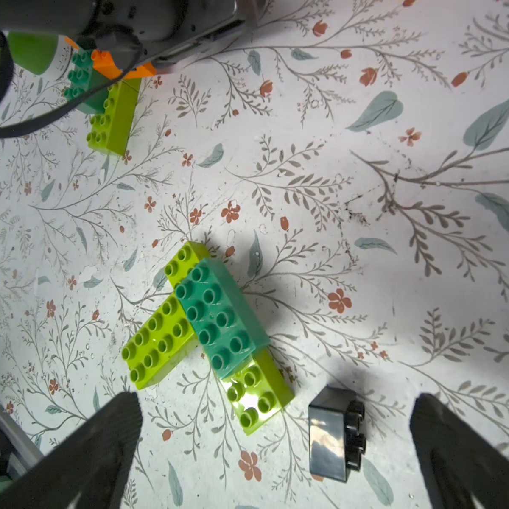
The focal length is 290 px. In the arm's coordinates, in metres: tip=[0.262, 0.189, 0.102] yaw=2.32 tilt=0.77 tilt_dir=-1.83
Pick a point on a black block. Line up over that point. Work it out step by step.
Black block: at (334, 409)
Where the gripper would land: (345, 361)
Gap right in the image ≈ 0.001 m
Gap up in the image ≈ -0.017 m
Image right, in the arm's axes = (cos(yaw), sin(yaw)) = (cos(2.32), sin(2.32)) = (-0.681, 0.732)
Image up, in the arm's axes = (-sin(yaw), cos(yaw)) = (-0.732, -0.681)
Move = gap right × image right + gap up × image up = 0.001 × (-0.681, 0.732) + (-0.017) × (-0.732, -0.681) = (0.012, 0.012) m
Goal = tip + move = (0.262, 0.189) + (0.012, 0.012) = (0.274, 0.201) m
Length of the move = √(0.012² + 0.012²) = 0.017 m
Lined up to begin with (within 0.02 m)? 0.017 < 0.02, so yes
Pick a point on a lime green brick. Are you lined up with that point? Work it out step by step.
Lime green brick: at (165, 340)
Where the gripper would land: (345, 361)
Gap right in the image ≈ -0.106 m
Gap up in the image ≈ 0.009 m
Image right, in the arm's axes = (cos(yaw), sin(yaw)) = (cos(2.32), sin(2.32)) = (-0.681, 0.732)
Image up, in the arm's axes = (-sin(yaw), cos(yaw)) = (-0.732, -0.681)
Move = gap right × image right + gap up × image up = -0.106 × (-0.681, 0.732) + 0.009 × (-0.732, -0.681) = (0.066, -0.084) m
Goal = tip + move = (0.262, 0.189) + (0.066, -0.084) = (0.328, 0.105) m
Length of the move = √(0.066² + (-0.084)²) = 0.107 m
Lined up (within 0.02 m)? 0.107 ≥ 0.02, so no
